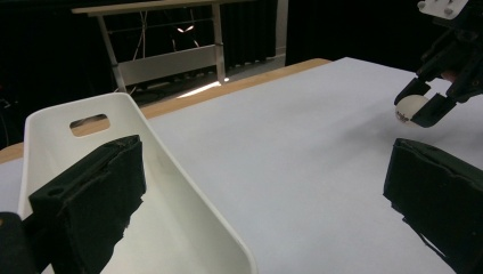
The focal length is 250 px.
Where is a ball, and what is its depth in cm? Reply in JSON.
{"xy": [410, 106], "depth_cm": 29.5}
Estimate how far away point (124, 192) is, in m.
0.076
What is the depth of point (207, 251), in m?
0.186
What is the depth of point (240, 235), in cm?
23.4
